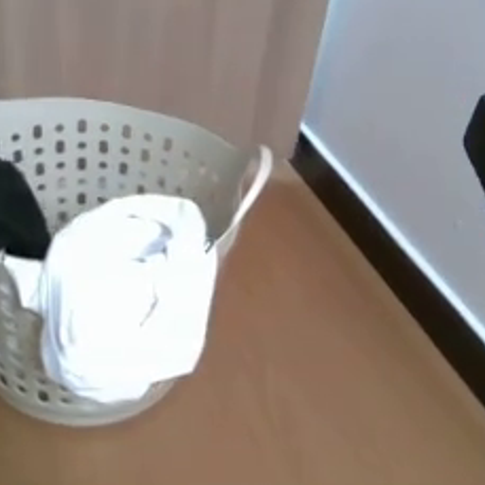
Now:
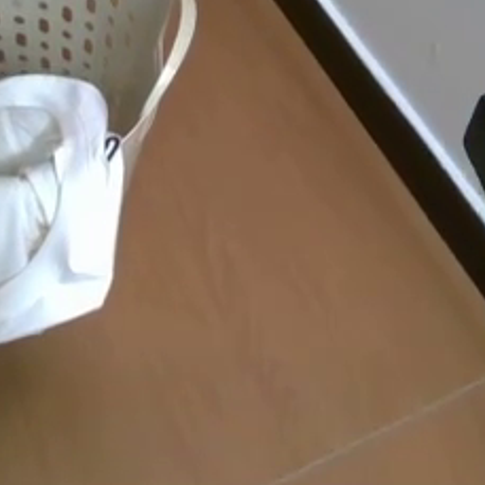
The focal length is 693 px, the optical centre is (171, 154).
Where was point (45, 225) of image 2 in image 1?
[155, 299]
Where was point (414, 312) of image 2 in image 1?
[452, 461]
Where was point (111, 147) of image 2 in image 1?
[207, 245]
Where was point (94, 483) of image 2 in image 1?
out of view
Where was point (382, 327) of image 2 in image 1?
[423, 472]
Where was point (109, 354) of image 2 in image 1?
[175, 471]
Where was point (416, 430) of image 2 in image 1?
out of view
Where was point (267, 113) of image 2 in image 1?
[316, 287]
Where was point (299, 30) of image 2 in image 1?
[343, 225]
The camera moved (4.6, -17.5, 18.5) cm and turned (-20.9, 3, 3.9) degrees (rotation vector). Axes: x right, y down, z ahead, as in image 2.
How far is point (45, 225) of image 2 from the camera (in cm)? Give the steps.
Same point in image 1: (155, 299)
Lens distortion: small
With the camera's turn undone = (155, 299) rotated by (20.9, -3, -3.9) degrees = (120, 45)
Shift in y = 45 − 225 = -180 px
Pixels from centre = 45 − 154 = -109 px
Depth = (focal length × move down − pixels from centre × move ahead) ÷ shift = (693 × (-17.5) − (-109) × 18.5) ÷ (-180) = (-12127.5 − (-2016.5)) ÷ (-180) = -10111 ÷ (-180) = 56.2 cm
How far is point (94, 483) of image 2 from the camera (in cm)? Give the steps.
Same point in image 1: out of view, so can't triangulate
Depth by eye ≈ 75.6 cm
